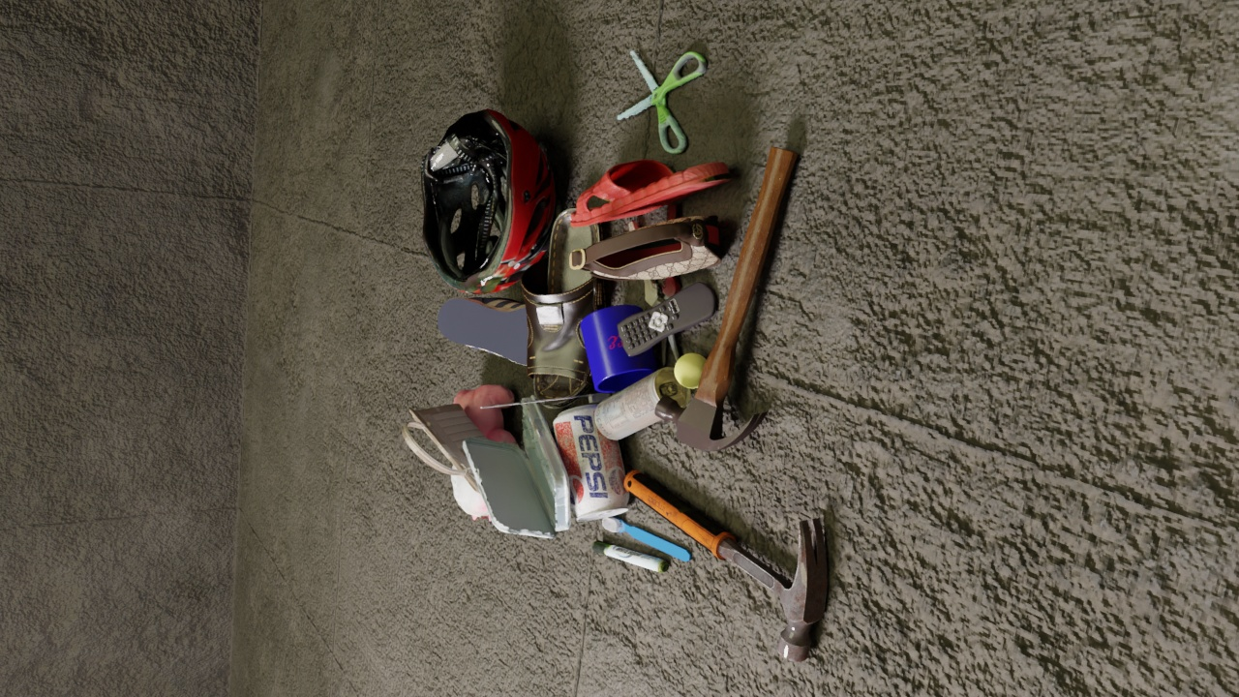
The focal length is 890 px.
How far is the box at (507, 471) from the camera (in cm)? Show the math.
Opposite edges: (523, 400), (569, 528)
Physical span parallel to the image plane ≈ 17.7 cm
Span in pixels = sqrt((569 - 523)^2 + (528 - 400)^2) = 136 px
Depth = focal length * physical span / span in pixels = 890 * 17.7 / 136 = 115.8 cm
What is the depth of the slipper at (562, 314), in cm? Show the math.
Opposite edges: (564, 210), (562, 397)
Physical span parallel to the image plane ≈ 24.3 cm
Span in pixels = sqrt((564 - 562)^2 + (397 - 210)^2) = 187 px
Depth = focal length * physical span / span in pixels = 890 * 24.3 / 187 = 115.7 cm
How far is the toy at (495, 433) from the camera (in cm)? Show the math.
Opposite edges: (485, 384), (481, 519)
Physical span parallel to the image plane ≈ 20.9 cm
Span in pixels = sqrt((485 - 481)^2 + (519 - 384)^2) = 135 px
Depth = focal length * physical span / span in pixels = 890 * 20.9 / 135 = 137.8 cm
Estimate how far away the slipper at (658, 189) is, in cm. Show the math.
Opposite edges: (576, 202), (728, 170)
Physical span parallel to the image plane ≈ 18.1 cm
Span in pixels = sqrt((728 - 576)^2 + (202 - 170)^2) = 155 px
Depth = focal length * physical span / span in pixels = 890 * 18.1 / 155 = 103.9 cm
